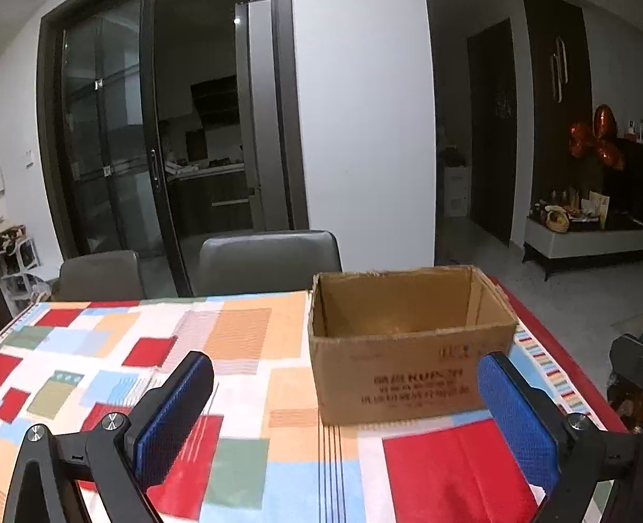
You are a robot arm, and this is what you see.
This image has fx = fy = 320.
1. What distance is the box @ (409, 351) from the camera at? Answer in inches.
12.4 inches.
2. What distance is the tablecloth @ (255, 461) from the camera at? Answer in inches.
13.2 inches.
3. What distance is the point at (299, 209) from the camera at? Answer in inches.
56.8 inches.
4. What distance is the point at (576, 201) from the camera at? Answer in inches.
77.5 inches.
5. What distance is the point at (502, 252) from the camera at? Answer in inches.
98.4 inches.
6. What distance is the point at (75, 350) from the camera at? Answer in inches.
21.8 inches.
